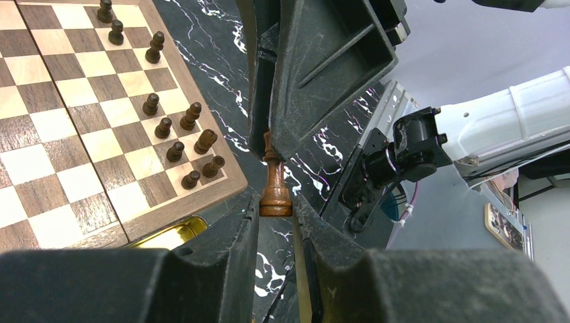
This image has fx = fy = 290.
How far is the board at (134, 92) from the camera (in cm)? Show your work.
True size ≈ 14.6 cm
Endpoints: (73, 123), (186, 68)
Size in pixels = √((186 - 73)² + (123 - 68)²) = 126 px
Depth = focal length · true size / size in pixels = 290 · 14.6 / 126 = 33.6 cm
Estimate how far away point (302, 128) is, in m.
0.143
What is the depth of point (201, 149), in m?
0.330
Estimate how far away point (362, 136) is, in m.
0.548
